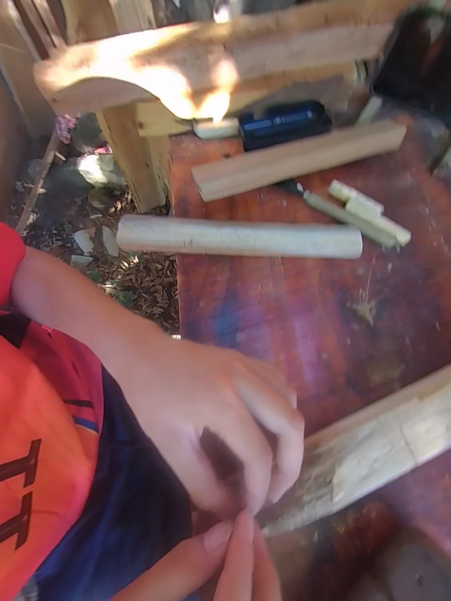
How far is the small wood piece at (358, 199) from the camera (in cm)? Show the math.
Edges: (329, 186), (381, 215)
Actual size ≈ 6.8 cm
Size in pixels = √((381 - 329)² + (215 - 186)²) = 60 px
Focal length ≈ 240 px
Distance = focal length × actual size / size in pixels = 240 × 6.8 / 60 = 27.2 cm
